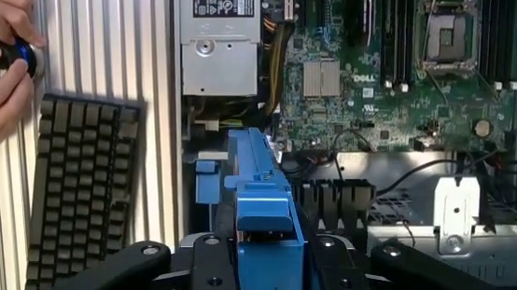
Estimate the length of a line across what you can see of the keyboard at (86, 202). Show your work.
Physical size: about 11.6 cm
Edges: (35, 197), (127, 206)
Apparent size = sqrt((127 - 35)^2 + (206 - 197)^2) = 92 px
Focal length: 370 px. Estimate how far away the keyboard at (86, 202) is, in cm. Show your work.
Depth = focal length * physical size / apparent size = 370 * 11.6 / 92 = 46.7 cm
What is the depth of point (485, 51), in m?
0.449
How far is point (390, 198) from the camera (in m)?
0.472
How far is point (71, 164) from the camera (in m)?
0.453
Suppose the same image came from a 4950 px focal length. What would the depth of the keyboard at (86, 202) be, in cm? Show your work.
Depth = focal length * physical size / apparent size = 4950 * 11.6 / 92 = 624.1 cm
